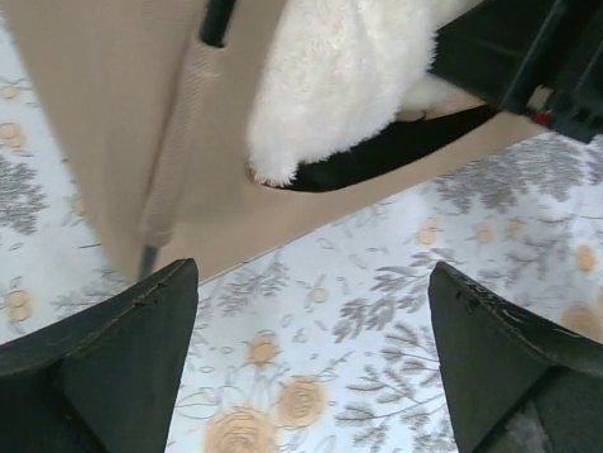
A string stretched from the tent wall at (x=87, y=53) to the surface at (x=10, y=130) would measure 4.9 inches.
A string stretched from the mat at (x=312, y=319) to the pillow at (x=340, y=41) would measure 6.6 inches.
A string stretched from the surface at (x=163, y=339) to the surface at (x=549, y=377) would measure 3.3 inches.
